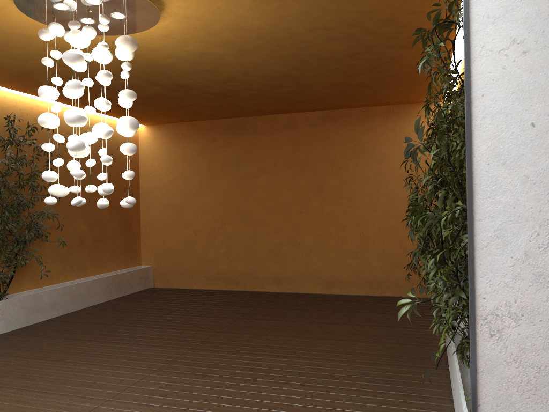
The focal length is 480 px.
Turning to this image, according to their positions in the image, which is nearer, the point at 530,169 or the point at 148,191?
the point at 530,169

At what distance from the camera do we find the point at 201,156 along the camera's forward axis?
8.47 metres

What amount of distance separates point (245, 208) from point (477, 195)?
654cm

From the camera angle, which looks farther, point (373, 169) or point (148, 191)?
point (148, 191)

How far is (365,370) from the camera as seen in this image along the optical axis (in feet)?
13.6

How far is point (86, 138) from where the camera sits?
139 inches

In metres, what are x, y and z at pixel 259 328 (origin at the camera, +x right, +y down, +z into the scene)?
(-0.18, 1.45, 5.67)

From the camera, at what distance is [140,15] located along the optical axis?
3.60 metres

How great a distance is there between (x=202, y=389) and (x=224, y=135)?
5270 millimetres

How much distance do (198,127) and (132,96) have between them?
5051mm

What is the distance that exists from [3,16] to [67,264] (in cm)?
417

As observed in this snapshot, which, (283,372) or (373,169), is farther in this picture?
(373,169)

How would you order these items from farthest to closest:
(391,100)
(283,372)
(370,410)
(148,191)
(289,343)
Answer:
(148,191) > (391,100) > (289,343) > (283,372) > (370,410)

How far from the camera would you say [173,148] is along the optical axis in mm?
8638

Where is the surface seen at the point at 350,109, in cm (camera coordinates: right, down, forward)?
(122, -156, 766)

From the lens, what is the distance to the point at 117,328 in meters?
5.78

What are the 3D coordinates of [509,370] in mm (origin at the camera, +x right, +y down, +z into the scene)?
(884, 618, 1788)

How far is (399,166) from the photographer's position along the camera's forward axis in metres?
7.43

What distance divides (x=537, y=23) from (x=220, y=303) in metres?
6.08

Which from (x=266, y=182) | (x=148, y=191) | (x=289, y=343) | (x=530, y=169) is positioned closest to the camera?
(x=530, y=169)

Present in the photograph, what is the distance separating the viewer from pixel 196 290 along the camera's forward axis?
27.2 feet

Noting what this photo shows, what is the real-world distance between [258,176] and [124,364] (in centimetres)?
436

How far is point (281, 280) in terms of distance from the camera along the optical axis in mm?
8033
